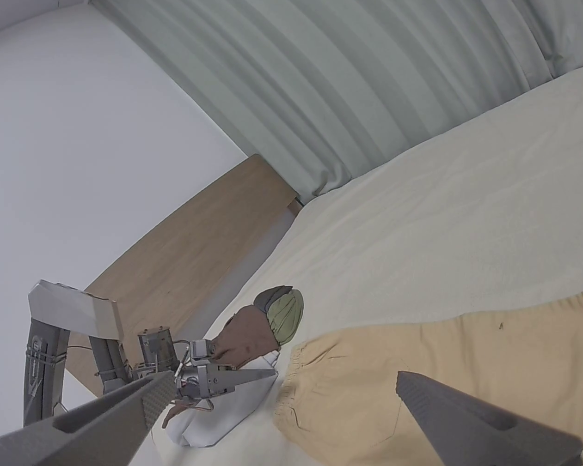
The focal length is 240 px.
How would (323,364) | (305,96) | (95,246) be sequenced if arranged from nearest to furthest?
(323,364) → (95,246) → (305,96)

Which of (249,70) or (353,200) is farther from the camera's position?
(249,70)

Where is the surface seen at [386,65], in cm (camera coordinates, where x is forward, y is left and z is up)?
(89.7, -41.1, 73.4)

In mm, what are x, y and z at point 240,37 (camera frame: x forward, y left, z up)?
(1068, 258, 1043)

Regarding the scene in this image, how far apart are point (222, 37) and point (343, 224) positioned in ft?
4.056

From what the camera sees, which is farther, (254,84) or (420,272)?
(254,84)

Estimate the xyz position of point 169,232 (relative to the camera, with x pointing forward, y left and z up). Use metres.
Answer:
(1.029, 0.558, 0.009)

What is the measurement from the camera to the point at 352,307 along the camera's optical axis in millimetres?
475

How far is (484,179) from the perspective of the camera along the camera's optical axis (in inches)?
19.03

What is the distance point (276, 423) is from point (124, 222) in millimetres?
1052

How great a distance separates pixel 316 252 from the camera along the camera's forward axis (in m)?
0.832

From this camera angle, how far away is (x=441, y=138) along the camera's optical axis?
901 mm

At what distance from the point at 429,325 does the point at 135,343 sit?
98.5cm

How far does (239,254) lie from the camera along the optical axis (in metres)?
1.201

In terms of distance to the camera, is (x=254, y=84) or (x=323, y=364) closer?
(x=323, y=364)

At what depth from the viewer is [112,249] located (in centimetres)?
89.1

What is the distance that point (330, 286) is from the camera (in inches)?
23.63

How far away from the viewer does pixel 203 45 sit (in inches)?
45.71

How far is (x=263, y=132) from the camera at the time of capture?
138.5 cm

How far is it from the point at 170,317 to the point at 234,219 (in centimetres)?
59.3

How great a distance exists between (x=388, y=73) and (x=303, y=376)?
1168 millimetres

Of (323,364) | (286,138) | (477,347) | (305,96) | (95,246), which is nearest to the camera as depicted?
(477,347)

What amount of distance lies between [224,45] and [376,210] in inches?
48.52
